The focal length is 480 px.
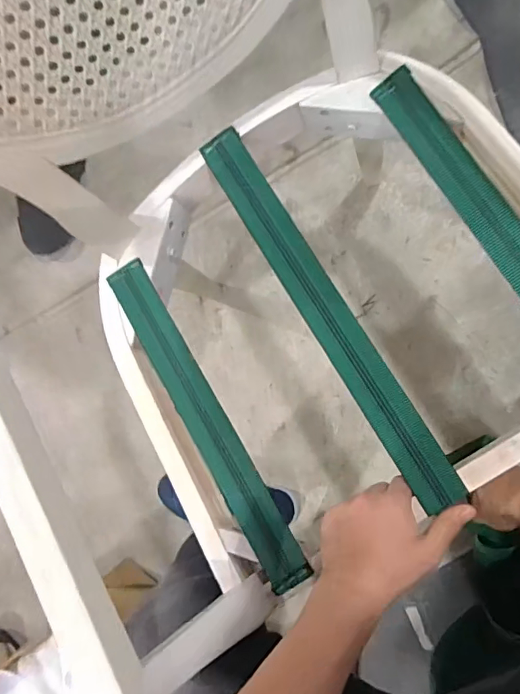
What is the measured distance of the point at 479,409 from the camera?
82.9 centimetres

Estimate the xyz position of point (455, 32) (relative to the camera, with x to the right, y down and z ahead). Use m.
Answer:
(0.370, -0.583, 0.913)

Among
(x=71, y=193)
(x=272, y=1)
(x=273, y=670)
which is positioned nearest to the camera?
(x=273, y=670)

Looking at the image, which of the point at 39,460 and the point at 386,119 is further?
the point at 386,119

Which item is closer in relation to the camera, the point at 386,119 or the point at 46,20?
the point at 46,20

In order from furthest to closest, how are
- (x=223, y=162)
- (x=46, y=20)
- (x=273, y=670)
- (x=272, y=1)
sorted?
1. (x=223, y=162)
2. (x=272, y=1)
3. (x=46, y=20)
4. (x=273, y=670)

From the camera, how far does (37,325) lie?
110.8 centimetres

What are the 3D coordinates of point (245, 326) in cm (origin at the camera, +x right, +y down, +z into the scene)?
(-2.2, -3.6, 100.3)

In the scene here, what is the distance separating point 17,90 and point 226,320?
61.4cm

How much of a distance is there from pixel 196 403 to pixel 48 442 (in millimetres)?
662

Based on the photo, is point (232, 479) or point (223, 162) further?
point (223, 162)

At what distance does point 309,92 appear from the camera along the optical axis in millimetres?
550

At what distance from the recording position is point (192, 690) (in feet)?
1.316

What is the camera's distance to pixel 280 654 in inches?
14.77

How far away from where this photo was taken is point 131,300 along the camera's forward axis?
22.96 inches

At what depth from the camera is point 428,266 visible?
90.2 cm

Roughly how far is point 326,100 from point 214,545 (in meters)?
0.496

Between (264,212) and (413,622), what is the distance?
747 mm

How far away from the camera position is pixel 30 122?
17.69 inches

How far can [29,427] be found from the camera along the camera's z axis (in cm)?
39.8

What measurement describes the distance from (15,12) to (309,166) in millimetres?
668

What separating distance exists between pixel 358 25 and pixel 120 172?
2.405ft

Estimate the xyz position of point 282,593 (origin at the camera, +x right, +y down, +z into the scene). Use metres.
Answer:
(0.024, 0.255, 0.479)
